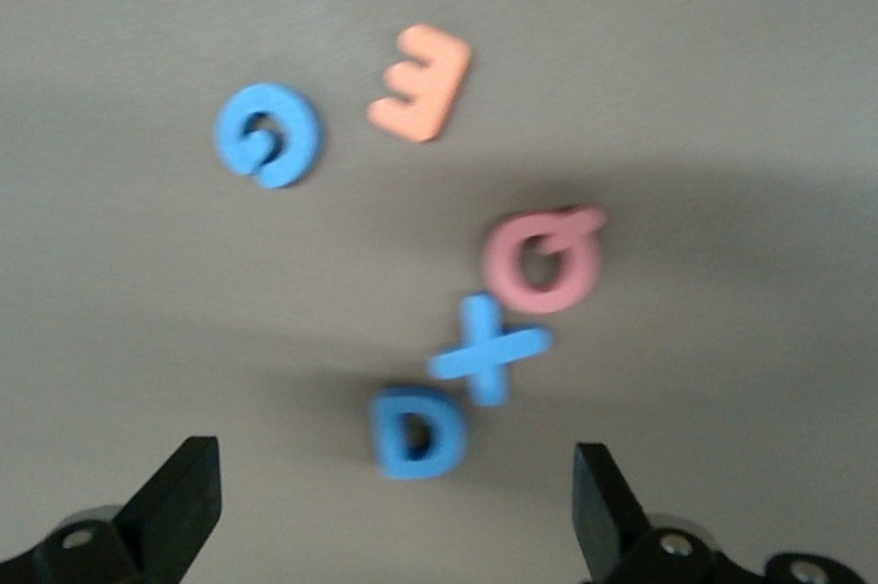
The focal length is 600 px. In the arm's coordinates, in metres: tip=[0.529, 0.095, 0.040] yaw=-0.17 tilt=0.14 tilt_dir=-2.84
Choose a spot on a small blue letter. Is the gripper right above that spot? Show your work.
Small blue letter: at (404, 462)
Spot straight below the gripper: (418, 410)
Gap right in the image ~ -0.006 m
Gap up in the image ~ -0.019 m
Image right, in the arm's axes = (cos(yaw), sin(yaw)) = (cos(-0.17), sin(-0.17)) = (0.986, -0.169)
Image up, in the arm's axes = (-sin(yaw), cos(yaw)) = (0.169, 0.986)
Move = gap right * image right + gap up * image up = -0.006 * (0.986, -0.169) + (-0.019) * (0.169, 0.986) = (-0.009, -0.018) m
Goal = tip + move = (0.529, 0.095) + (-0.009, -0.018) = (0.520, 0.077) m
Distance to move = sqrt((-0.009)**2 + (-0.018)**2) = 0.02012 m
Lined up (within 0.02 m)? 0.02012 >= 0.02, so no
